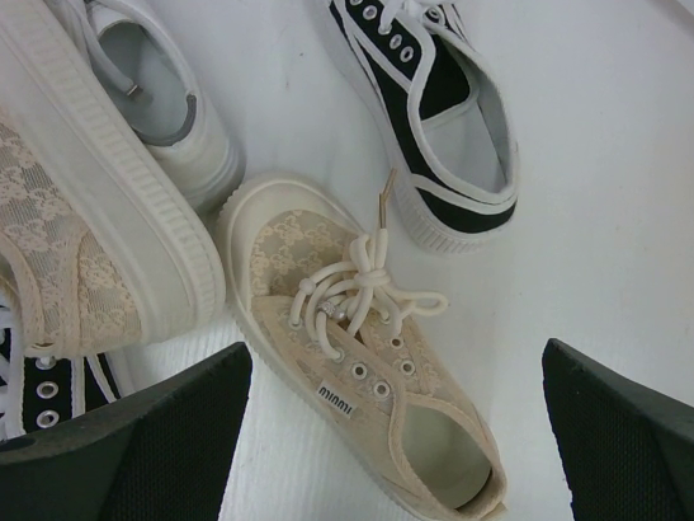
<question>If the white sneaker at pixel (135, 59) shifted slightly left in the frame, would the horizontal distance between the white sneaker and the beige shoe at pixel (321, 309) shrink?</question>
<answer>No</answer>
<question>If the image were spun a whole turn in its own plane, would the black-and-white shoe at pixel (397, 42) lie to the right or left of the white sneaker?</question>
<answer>Right</answer>
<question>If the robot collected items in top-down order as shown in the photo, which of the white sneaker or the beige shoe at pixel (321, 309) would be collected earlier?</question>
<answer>The white sneaker</answer>
